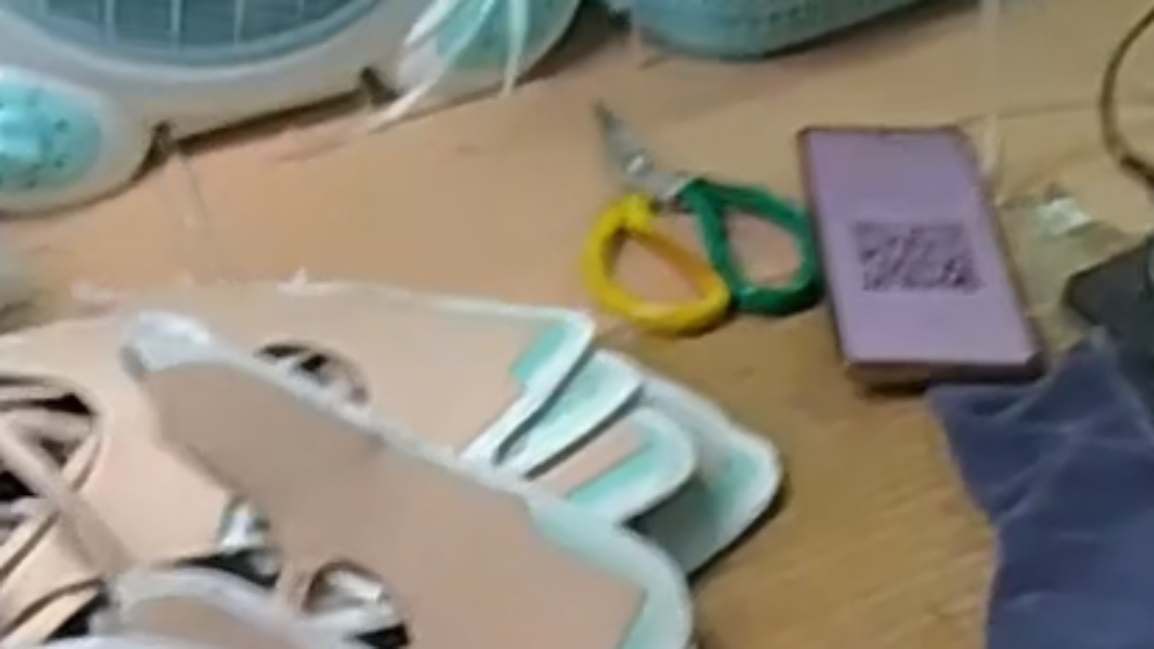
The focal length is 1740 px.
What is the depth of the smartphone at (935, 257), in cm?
72.8
